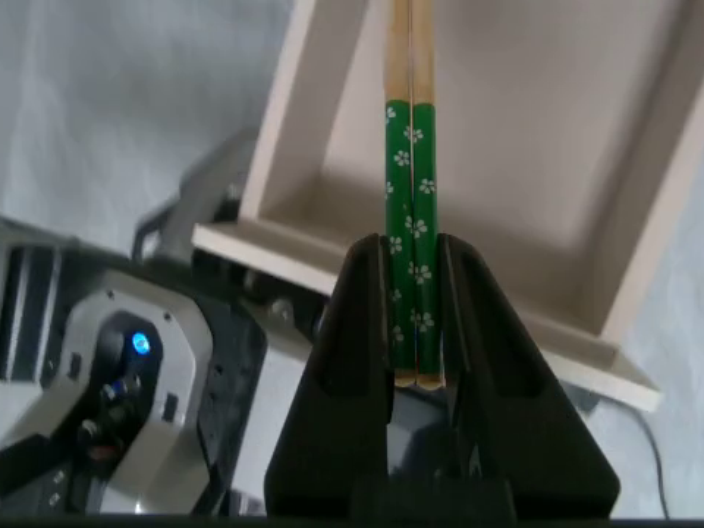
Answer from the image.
Of the surface at (591, 210) and the surface at (170, 407), nearest the camera position is the surface at (170, 407).
Measured point to point, the surface at (540, 319) and the surface at (52, 182) are 110.4 centimeters apart.
Straight-line distance, the surface at (464, 116) to the surface at (245, 91): 56.6 centimeters.
Judging by eye, the surface at (245, 91) is 93.3 centimeters from the camera.
From the viewpoint of this photo, the surface at (143, 172) is 102.2 centimeters away.
The z-distance from the camera to the surface at (540, 319) is 40.0 centimeters.
Relative to the camera, the surface at (52, 182) sits at a depth of 109.7 centimeters.
The segment joining the surface at (143, 172) and the surface at (170, 407) has a length of 76.8 centimeters.
